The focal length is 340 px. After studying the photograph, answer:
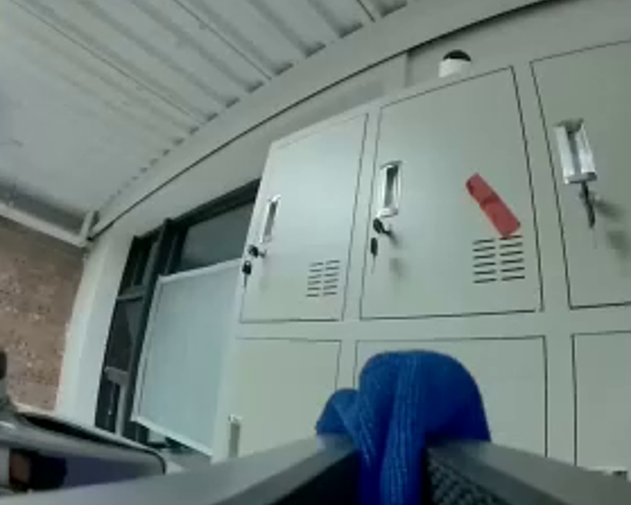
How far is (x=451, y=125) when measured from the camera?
50.7cm

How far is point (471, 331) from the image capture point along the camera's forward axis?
0.374 meters

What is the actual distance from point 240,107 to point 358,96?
904 millimetres

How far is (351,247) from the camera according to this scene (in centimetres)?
54.8

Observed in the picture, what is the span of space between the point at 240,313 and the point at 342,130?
0.416m

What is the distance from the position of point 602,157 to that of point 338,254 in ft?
1.365

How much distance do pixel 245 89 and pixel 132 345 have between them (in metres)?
2.275

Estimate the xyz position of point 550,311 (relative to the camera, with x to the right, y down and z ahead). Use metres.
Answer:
(0.260, 0.065, 0.319)

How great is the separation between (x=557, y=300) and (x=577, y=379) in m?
0.092

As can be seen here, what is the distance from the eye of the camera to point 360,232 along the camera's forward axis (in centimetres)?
54.6

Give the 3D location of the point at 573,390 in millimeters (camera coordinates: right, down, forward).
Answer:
(263, 146, 274)

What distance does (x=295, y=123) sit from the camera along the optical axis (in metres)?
1.772

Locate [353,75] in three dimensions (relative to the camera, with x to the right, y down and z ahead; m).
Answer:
(0.157, -0.847, 1.547)

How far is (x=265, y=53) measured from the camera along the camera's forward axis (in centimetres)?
173.5

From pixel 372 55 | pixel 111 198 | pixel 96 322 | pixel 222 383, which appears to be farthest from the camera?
pixel 111 198

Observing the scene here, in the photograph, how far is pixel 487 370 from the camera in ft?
1.130

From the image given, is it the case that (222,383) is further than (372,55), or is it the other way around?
(372,55)

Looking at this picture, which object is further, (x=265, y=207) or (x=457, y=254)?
(x=265, y=207)

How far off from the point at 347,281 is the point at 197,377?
194.5 cm

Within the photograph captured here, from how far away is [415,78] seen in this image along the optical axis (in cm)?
131.4

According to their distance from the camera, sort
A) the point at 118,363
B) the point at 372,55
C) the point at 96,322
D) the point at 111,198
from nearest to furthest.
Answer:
the point at 372,55 → the point at 118,363 → the point at 96,322 → the point at 111,198

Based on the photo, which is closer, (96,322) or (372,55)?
(372,55)

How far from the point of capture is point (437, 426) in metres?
0.089
